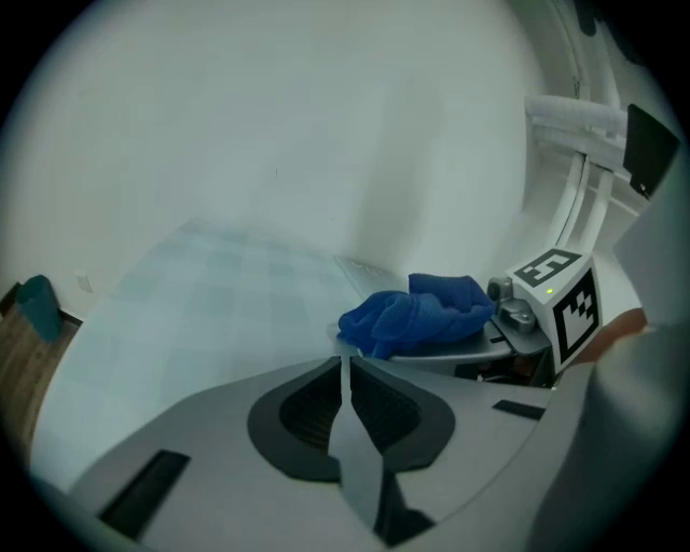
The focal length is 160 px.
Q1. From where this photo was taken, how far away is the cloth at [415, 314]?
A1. 0.114 metres

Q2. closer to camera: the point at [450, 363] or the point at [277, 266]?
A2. the point at [450, 363]

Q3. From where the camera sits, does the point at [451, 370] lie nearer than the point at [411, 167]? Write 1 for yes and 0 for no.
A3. 1

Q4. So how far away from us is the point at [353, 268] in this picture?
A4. 0.475 metres

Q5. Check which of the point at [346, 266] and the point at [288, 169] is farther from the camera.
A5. the point at [346, 266]

